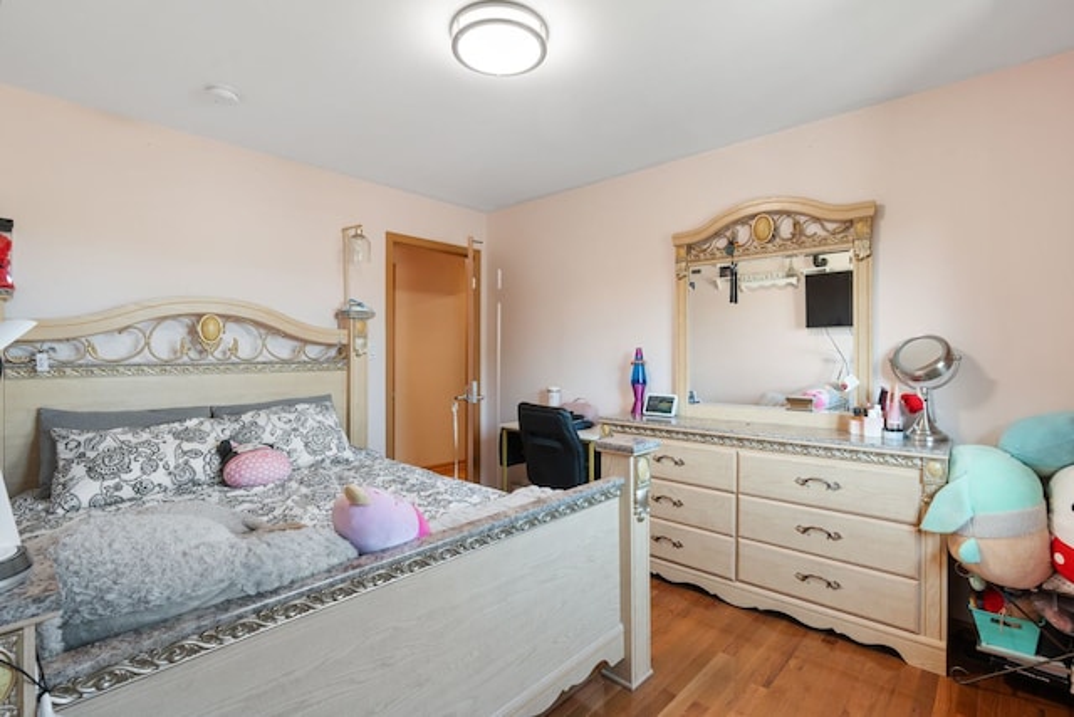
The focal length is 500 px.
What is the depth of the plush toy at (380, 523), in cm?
111.6
